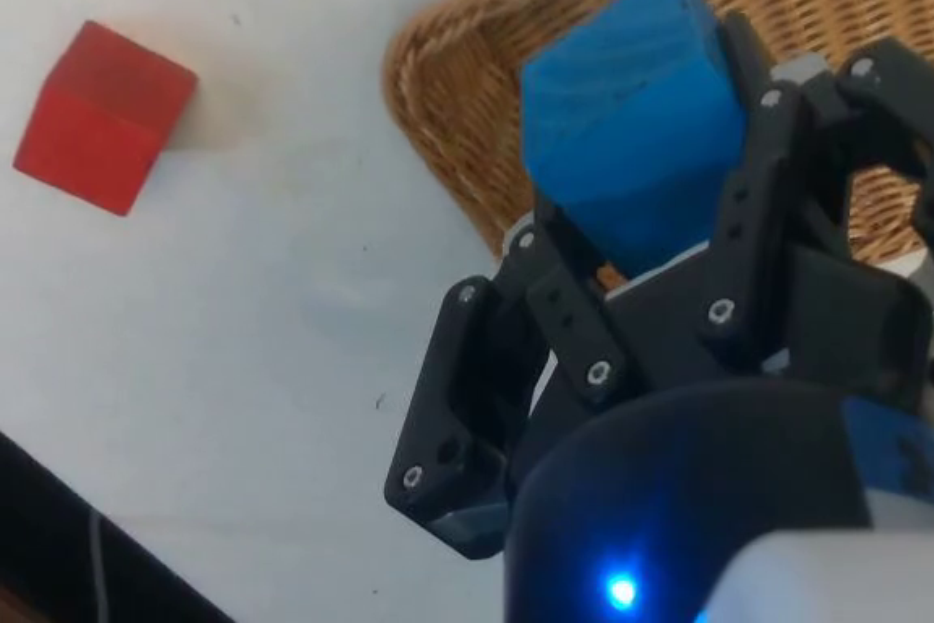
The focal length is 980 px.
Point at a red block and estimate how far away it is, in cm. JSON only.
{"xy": [102, 119], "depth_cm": 38.5}
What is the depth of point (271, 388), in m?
0.568
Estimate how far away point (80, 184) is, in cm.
40.7
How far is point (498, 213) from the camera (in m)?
0.398
